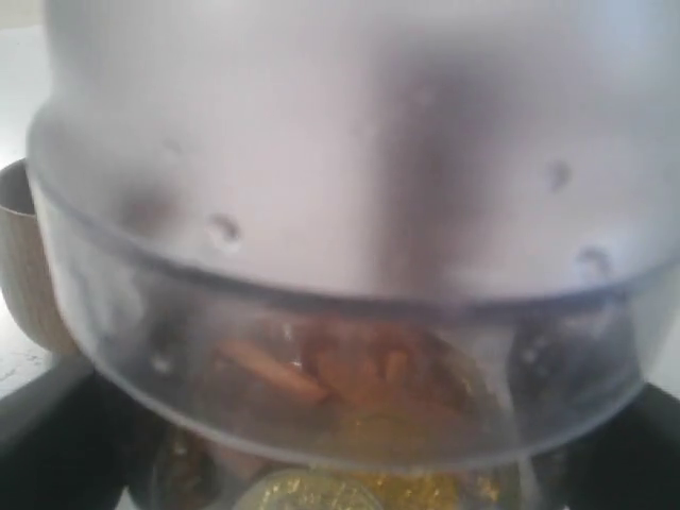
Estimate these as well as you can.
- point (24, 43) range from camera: 58.8 centimeters
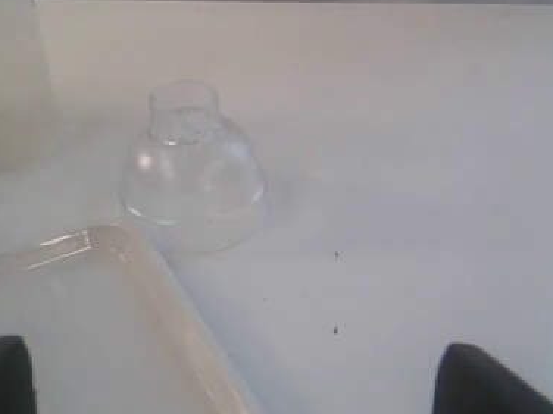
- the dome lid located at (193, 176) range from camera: 39.0 centimeters
